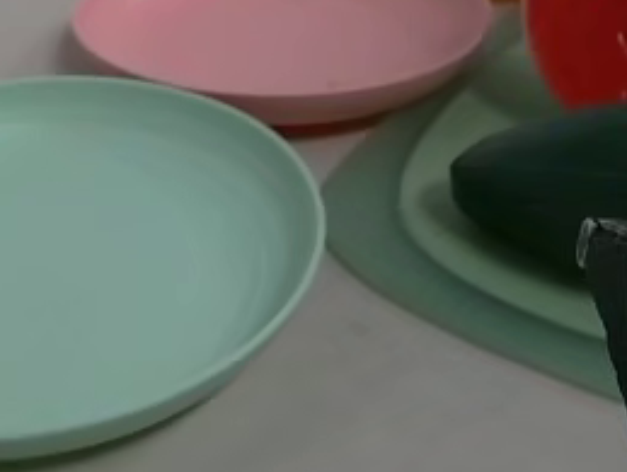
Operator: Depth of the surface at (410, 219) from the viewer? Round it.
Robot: roughly 13 inches
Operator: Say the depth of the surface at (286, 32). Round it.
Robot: roughly 18 inches
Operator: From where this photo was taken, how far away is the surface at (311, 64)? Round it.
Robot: roughly 17 inches
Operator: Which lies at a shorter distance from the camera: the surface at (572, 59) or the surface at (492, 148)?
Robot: the surface at (492, 148)
